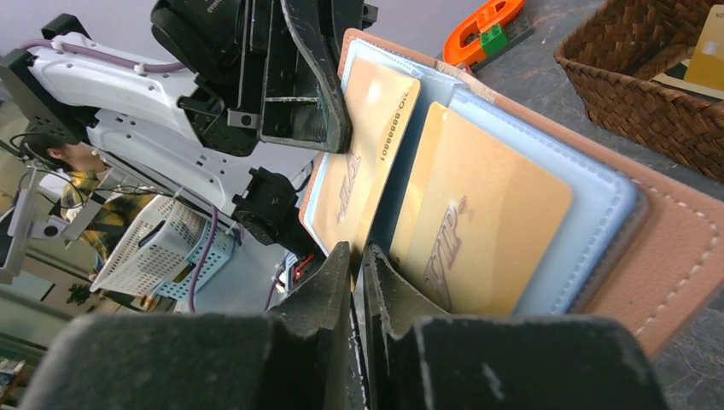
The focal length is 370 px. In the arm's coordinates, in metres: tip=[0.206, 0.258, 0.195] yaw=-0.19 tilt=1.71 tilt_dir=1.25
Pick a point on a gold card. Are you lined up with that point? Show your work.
Gold card: pixel (486, 202)
Where the gripper would land, going straight down: (553, 394)
Error right in the image ≈ 0.058 m (as if seen from straight overhead; perspective puts the point's pixel left of the landing spot)
Error up in the image ≈ -0.034 m (as if seen from straight overhead; perspective puts the point's pixel above the landing spot)
Image right, in the arm's axes = (cos(yaw), sin(yaw)) = (cos(-0.19), sin(-0.19)) = (0.982, -0.189)
Image up, in the arm's axes = (-sin(yaw), cos(yaw)) = (0.189, 0.982)
Move = error right · image right + error up · image up = 0.058 · (0.982, -0.189) + (-0.034) · (0.189, 0.982) = (0.051, -0.044) m
New position = tip + move = (0.206, 0.258) + (0.051, -0.044) = (0.257, 0.214) m
Length of the move = √(0.051² + (-0.044)²) = 0.067 m
Lined up (within 0.02 m)? 0.067 ≥ 0.02, so no
